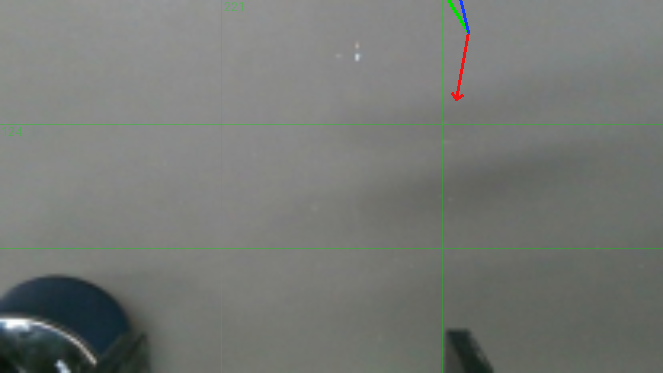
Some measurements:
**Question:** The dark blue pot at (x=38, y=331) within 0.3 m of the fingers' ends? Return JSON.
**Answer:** {"answer": false}

